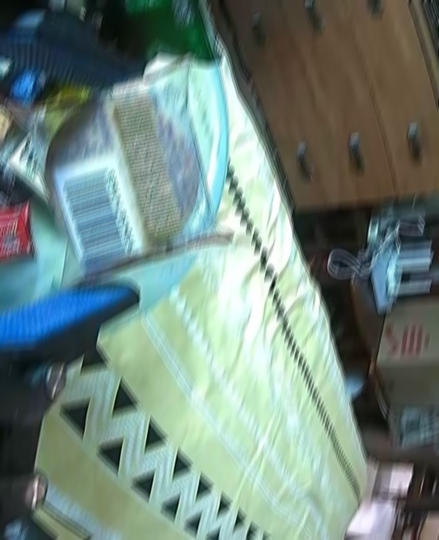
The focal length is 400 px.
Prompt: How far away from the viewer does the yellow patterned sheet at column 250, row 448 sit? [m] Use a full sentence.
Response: The range from the camera to the yellow patterned sheet at column 250, row 448 is 0.603 m.

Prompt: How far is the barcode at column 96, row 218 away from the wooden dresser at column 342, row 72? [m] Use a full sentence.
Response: As the crow flies, the barcode at column 96, row 218 to the wooden dresser at column 342, row 72 is 1.052 m.

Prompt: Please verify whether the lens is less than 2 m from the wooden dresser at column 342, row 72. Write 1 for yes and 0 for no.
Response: 1

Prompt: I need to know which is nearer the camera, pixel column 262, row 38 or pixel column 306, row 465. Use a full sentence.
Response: Looking at pixel column 262, row 38 and pixel column 306, row 465, what sits nearer the lens is pixel column 306, row 465.

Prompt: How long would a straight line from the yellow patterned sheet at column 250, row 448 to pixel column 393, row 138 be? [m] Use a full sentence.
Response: From the yellow patterned sheet at column 250, row 448 to pixel column 393, row 138 it is 0.877 m.

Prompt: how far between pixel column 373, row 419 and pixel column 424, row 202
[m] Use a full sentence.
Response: A string stretched from pixel column 373, row 419 to pixel column 424, row 202 would measure 1.119 m.

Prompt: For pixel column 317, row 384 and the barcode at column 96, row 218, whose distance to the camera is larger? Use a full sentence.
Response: Checking pixel column 317, row 384 against the barcode at column 96, row 218, the farther from the camera turns out to be pixel column 317, row 384.

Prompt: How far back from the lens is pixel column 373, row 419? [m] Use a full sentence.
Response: The distance between the lens and pixel column 373, row 419 is 1.805 m.

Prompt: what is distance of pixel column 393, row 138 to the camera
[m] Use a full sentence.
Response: Pixel column 393, row 138 appears at a camera distance of 0.996 m.

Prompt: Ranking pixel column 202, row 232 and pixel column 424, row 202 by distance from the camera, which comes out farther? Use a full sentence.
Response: Out of pixel column 202, row 232 and pixel column 424, row 202, the one further from the camera is pixel column 424, row 202.

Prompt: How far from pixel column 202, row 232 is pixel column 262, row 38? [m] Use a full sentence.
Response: Taking depth into account, pixel column 262, row 38 and pixel column 202, row 232 are 1.087 m apart.

